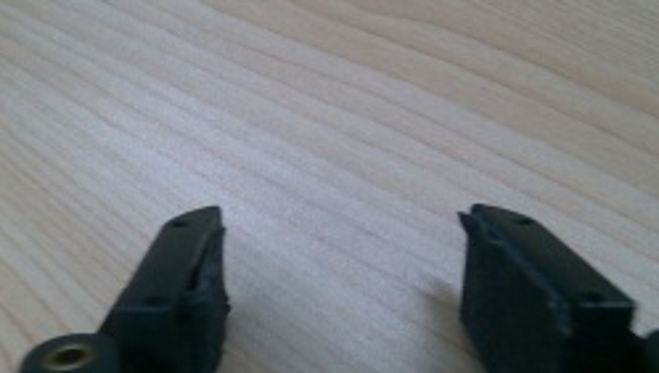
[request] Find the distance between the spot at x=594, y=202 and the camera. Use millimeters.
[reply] 137 millimeters
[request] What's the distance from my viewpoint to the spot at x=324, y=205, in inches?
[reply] 5.1 inches
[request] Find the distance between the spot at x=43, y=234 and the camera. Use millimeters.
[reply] 120 millimeters
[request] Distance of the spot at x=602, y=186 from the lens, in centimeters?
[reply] 14.0 centimeters
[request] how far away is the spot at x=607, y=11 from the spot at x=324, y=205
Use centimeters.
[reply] 10.8 centimeters
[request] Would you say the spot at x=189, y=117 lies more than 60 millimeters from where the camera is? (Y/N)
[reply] Y
